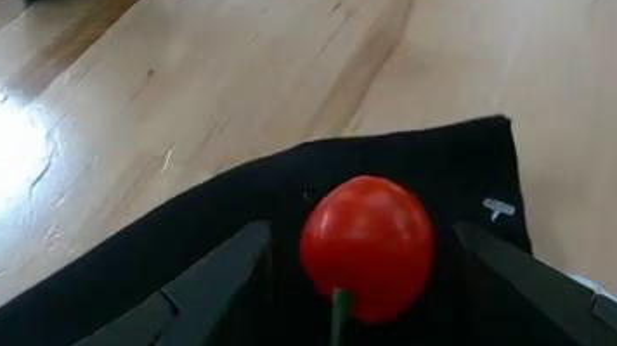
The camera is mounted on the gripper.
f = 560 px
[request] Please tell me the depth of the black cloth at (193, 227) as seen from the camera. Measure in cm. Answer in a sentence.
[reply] The black cloth at (193, 227) lies at roughly 12cm from the camera.
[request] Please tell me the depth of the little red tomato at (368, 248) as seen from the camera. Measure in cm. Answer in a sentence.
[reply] The little red tomato at (368, 248) lies at roughly 9cm from the camera.
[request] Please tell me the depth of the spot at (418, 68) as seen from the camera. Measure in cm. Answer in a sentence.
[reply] The spot at (418, 68) lies at roughly 15cm from the camera.
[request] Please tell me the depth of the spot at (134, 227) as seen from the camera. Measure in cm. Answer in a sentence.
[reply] The spot at (134, 227) lies at roughly 12cm from the camera.
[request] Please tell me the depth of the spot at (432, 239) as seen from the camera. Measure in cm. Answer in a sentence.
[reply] The spot at (432, 239) lies at roughly 10cm from the camera.
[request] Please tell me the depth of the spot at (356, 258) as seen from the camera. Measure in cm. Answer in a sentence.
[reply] The spot at (356, 258) lies at roughly 9cm from the camera.
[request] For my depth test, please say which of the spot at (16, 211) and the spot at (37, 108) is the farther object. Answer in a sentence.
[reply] Seen from the camera, of the spot at (16, 211) and the spot at (37, 108) the further one is the spot at (37, 108).
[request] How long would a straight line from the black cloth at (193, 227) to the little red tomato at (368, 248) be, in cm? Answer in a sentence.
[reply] Going straight from the black cloth at (193, 227) to the little red tomato at (368, 248) covers 4cm.
